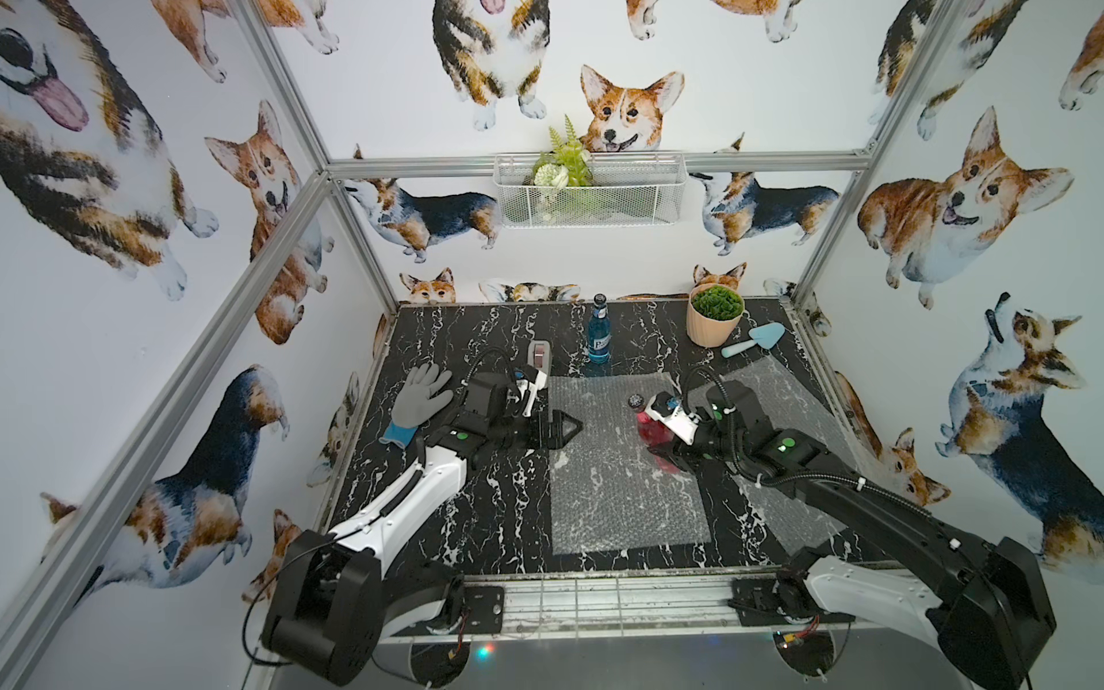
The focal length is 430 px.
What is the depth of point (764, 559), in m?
0.809
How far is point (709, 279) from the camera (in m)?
1.242
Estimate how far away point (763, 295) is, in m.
1.286
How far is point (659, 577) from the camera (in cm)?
80.1
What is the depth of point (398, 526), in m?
0.472
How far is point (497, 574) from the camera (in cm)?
79.3
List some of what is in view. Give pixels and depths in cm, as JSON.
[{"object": "potted green plant", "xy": [715, 311], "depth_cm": 106.4}, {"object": "grey work glove", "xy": [422, 395], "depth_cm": 103.1}, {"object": "artificial fern with flower", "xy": [562, 177], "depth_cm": 82.8}, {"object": "blue wine bottle", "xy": [600, 326], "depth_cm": 100.8}, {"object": "teal garden trowel", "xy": [767, 336], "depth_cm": 115.7}, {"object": "grey tape dispenser", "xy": [539, 354], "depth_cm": 104.5}]
